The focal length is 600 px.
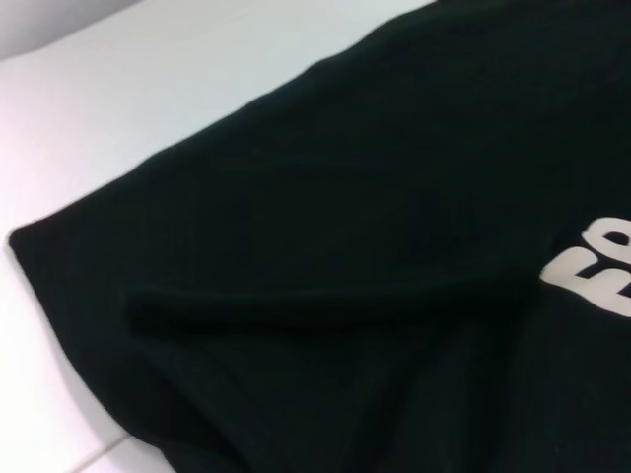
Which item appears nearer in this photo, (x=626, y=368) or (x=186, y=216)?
(x=626, y=368)

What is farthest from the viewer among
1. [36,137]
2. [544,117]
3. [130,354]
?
[36,137]

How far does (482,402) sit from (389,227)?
0.119 m

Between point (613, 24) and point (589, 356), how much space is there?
0.291 metres

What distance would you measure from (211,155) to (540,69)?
0.779ft

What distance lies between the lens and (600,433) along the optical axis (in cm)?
23.3

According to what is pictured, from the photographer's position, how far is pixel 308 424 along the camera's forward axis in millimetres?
256

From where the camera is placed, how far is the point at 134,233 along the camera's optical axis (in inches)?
15.12

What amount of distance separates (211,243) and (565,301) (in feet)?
0.647

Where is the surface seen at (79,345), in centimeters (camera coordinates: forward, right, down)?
(32.7, -12.4, 5.7)

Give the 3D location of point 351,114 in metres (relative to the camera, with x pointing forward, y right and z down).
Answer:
(0.430, 0.030, -0.090)

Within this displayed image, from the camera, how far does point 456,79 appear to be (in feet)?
1.428

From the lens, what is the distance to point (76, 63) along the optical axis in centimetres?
62.2

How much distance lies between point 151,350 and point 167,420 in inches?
1.52

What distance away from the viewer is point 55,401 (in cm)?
30.6

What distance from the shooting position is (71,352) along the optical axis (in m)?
0.325

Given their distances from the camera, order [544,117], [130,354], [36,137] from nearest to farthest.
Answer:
[130,354] < [544,117] < [36,137]

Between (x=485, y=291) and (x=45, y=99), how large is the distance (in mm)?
467

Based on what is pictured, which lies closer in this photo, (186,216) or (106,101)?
(186,216)

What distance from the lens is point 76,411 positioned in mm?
299

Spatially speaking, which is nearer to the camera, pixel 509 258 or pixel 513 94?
pixel 509 258

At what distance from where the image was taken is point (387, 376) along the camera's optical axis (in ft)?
0.877

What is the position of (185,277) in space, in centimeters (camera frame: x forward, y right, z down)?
(34.6, -7.1, 2.2)
